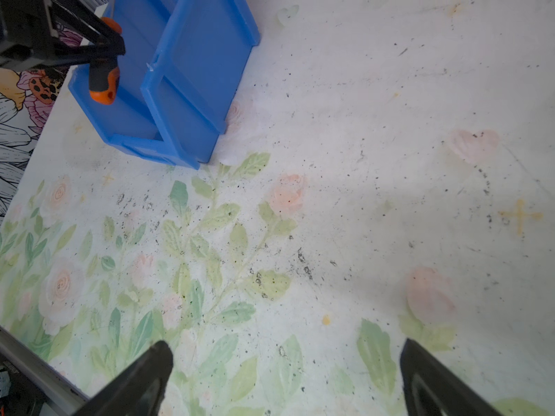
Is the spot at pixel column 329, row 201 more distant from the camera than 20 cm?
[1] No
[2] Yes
2

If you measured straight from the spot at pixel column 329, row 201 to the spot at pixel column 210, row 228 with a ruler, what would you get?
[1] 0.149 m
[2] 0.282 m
1

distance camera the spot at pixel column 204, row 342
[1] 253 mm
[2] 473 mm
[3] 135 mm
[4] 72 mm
1

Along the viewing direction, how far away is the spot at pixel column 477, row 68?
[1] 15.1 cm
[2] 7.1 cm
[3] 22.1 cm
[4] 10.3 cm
3

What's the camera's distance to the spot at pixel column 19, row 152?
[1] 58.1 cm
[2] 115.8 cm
1

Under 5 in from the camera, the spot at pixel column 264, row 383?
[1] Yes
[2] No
2

